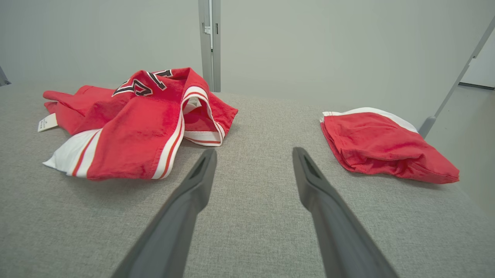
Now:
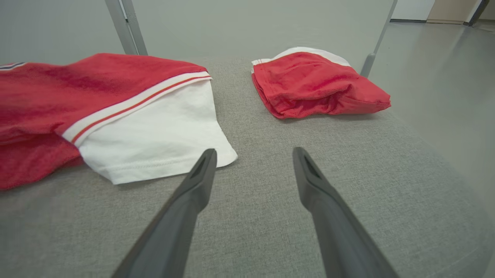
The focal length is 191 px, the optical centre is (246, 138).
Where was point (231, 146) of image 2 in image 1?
hidden
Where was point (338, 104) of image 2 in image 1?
[407, 169]
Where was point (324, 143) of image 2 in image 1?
[391, 204]
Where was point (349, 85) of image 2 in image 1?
[421, 155]
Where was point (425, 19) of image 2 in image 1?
[492, 86]
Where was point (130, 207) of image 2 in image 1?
[223, 219]
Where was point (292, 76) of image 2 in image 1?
[363, 134]
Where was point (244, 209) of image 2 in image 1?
[316, 246]
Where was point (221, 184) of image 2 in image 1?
[296, 219]
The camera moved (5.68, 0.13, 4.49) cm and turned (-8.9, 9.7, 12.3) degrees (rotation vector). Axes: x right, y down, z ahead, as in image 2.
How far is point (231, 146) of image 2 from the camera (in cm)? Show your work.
Same point in image 1: hidden, so can't triangulate
Estimated depth: about 20.8 cm
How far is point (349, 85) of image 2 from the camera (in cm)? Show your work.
Same point in image 1: (421, 155)
Lens distortion: too large to triangulate
Estimated depth: about 23.4 cm
